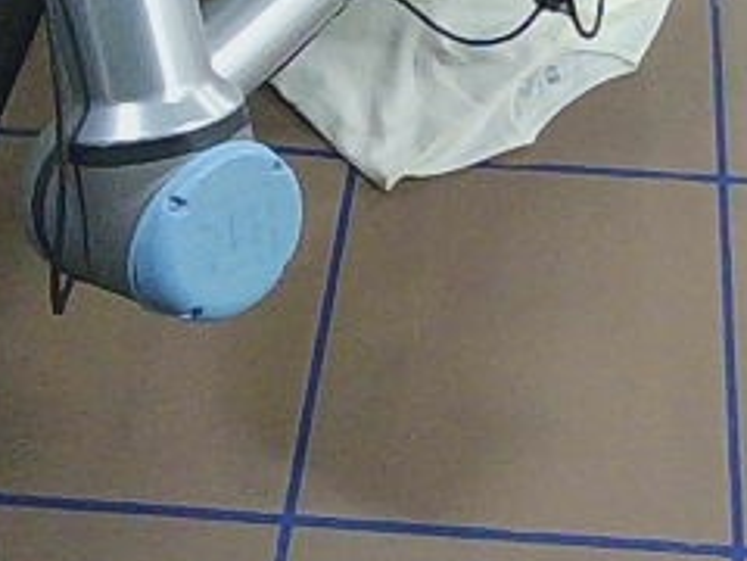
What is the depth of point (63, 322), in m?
1.13
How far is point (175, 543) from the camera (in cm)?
100.6
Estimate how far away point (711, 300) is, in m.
1.15
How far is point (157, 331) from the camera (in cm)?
112.4
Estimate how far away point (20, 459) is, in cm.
105.0
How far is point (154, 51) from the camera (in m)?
0.68
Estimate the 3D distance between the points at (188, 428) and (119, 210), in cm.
43.7
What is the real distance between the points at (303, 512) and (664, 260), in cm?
43.3
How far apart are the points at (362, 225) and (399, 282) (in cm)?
7.9
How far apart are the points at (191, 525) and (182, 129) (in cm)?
48.3
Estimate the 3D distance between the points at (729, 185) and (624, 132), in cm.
13.0
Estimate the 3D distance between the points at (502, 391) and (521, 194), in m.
0.23
